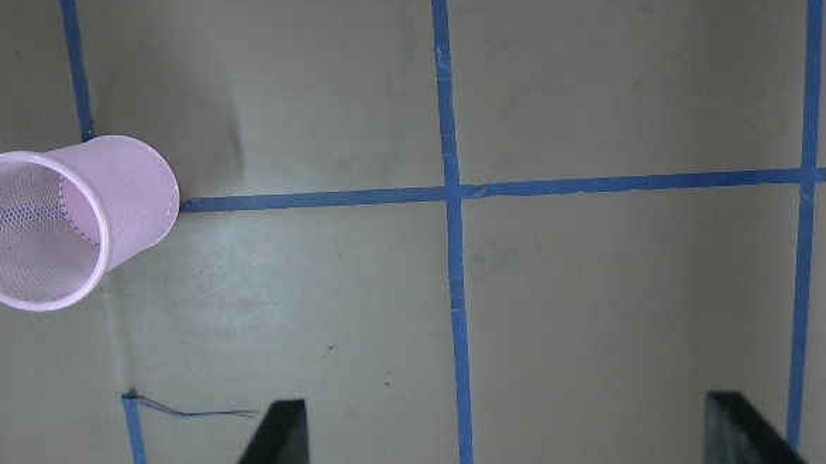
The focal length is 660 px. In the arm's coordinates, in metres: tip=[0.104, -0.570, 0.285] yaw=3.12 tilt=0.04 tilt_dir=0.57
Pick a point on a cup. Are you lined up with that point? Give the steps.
Cup: at (78, 217)
Spot straight below the gripper: (485, 203)
Offset right in the picture ≈ -0.281 m
Offset up in the picture ≈ -0.005 m
Picture right, in the arm's axes = (cos(yaw), sin(yaw)) = (cos(3.12), sin(3.12)) = (-1.000, 0.022)
Picture up, in the arm's axes = (-sin(yaw), cos(yaw)) = (-0.022, -1.000)
Move = offset right * picture right + offset up * picture up = -0.281 * (-1.000, 0.022) + (-0.005) * (-0.022, -1.000) = (0.281, -0.001) m
Target = tip + move = (0.104, -0.570) + (0.281, -0.001) = (0.385, -0.571) m
Length of the move = sqrt(0.281^2 + (-0.001)^2) = 0.281 m
Lined up (within 0.02 m)? 0.281 >= 0.02, so no
